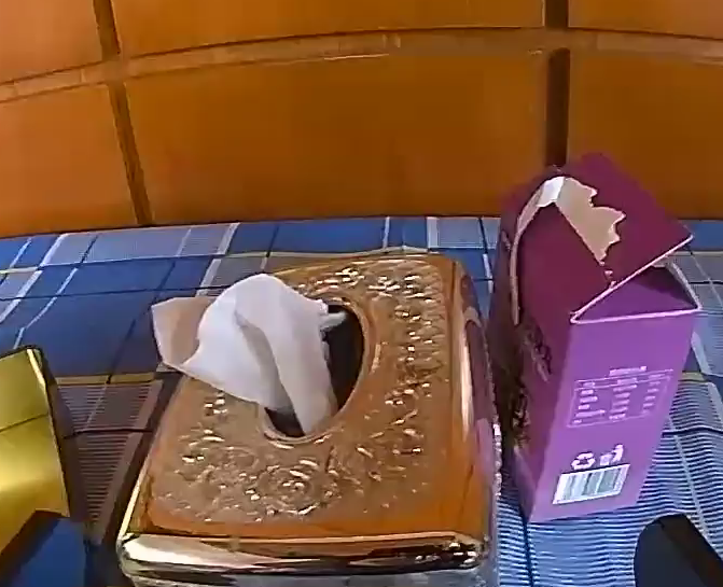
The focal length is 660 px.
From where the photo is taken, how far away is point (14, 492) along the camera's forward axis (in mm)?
328

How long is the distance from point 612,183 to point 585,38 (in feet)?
0.957

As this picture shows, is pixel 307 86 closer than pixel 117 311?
No

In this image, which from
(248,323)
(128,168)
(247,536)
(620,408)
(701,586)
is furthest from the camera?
(128,168)

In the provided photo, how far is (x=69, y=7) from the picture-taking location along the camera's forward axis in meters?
0.510

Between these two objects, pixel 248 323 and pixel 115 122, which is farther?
pixel 115 122

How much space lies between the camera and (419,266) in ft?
0.952

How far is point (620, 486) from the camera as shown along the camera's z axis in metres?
0.281

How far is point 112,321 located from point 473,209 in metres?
0.327

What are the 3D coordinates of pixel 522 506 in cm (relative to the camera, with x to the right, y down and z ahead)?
(7.6, 10.1, 29.6)

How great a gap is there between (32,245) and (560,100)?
20.08 inches

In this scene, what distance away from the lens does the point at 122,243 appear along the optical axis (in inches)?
22.62

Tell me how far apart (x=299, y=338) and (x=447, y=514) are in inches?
2.98

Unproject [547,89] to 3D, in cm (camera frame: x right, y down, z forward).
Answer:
(15.8, -17.4, 52.9)

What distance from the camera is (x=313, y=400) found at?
0.214 metres

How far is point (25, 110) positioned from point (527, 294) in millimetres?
521

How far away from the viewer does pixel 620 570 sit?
262 mm

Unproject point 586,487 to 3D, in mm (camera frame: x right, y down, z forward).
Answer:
(102, 87, 278)

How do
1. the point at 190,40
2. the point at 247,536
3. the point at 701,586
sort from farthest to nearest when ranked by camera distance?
the point at 190,40, the point at 247,536, the point at 701,586

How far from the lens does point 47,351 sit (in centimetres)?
44.0

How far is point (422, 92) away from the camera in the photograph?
53.7cm

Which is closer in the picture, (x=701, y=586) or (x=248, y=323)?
(x=701, y=586)

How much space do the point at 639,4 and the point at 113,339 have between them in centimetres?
49.2
